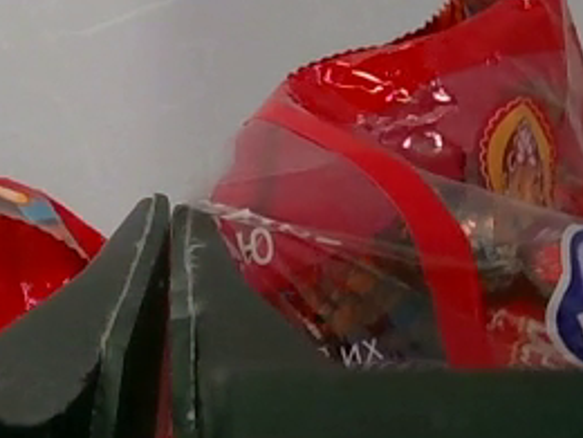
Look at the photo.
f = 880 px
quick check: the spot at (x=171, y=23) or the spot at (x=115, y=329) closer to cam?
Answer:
The spot at (x=115, y=329) is closest.
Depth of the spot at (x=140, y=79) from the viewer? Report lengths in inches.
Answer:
25.7 inches.
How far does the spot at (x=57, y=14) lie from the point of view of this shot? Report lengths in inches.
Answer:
The spot at (x=57, y=14) sits about 24.2 inches away.
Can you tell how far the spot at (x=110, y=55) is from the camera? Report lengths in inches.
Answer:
Maybe 25.1 inches.
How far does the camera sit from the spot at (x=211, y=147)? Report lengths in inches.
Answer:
27.2 inches or so.
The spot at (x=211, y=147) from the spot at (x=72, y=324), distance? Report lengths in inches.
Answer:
They're about 23.8 inches apart.
